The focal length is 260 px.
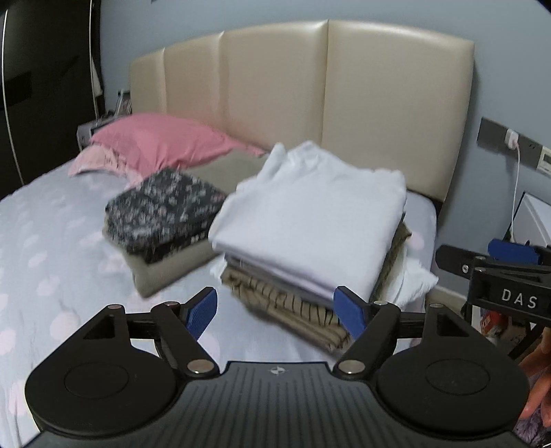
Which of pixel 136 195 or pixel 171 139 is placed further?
pixel 171 139

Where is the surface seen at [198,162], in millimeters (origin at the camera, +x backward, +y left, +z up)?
(-765, 248, 218)

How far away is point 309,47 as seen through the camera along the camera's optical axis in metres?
0.672

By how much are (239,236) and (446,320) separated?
0.236 m

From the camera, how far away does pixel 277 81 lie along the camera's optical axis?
801 millimetres

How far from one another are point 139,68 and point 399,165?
1.485 m

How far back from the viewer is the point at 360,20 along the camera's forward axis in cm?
57.6

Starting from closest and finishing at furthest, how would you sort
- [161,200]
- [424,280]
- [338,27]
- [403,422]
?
[403,422], [424,280], [161,200], [338,27]

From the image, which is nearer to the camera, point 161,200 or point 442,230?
point 161,200

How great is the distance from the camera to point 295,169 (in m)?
0.366

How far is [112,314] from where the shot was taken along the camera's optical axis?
79 mm

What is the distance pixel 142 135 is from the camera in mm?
735

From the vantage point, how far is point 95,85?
5.097ft

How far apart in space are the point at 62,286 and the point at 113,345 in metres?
0.501

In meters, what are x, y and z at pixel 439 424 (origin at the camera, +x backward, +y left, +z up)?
(-0.035, -0.034, -0.041)

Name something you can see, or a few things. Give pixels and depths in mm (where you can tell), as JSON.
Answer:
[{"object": "bed", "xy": [52, 242]}, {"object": "striped garment", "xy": [293, 309], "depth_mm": 283}, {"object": "beige cushion", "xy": [165, 272], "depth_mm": 387}]

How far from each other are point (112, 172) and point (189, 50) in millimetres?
646

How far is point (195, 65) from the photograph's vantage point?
94.1 centimetres
